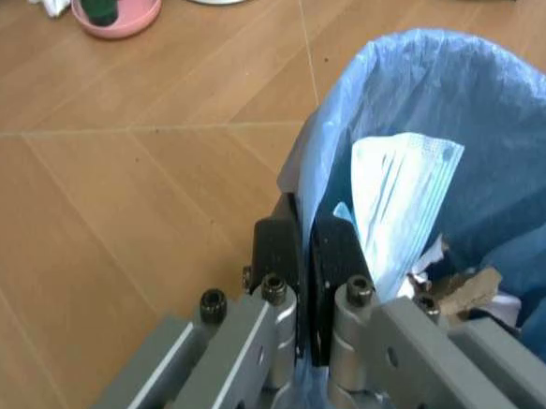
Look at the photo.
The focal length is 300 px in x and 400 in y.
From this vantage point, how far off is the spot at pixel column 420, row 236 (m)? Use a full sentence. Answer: The spot at pixel column 420, row 236 appears at a camera distance of 0.196 m.
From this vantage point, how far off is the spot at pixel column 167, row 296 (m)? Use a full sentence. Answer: The spot at pixel column 167, row 296 appears at a camera distance of 0.478 m.
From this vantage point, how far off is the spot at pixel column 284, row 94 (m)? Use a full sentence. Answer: The spot at pixel column 284, row 94 appears at a camera distance of 0.667 m.
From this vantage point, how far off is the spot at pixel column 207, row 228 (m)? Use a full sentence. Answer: The spot at pixel column 207, row 228 appears at a camera distance of 0.530 m.
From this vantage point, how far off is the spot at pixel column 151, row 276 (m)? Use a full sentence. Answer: The spot at pixel column 151, row 276 appears at a camera distance of 0.492 m.
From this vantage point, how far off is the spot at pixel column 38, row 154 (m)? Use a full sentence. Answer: The spot at pixel column 38, row 154 appears at a camera distance of 0.574 m.
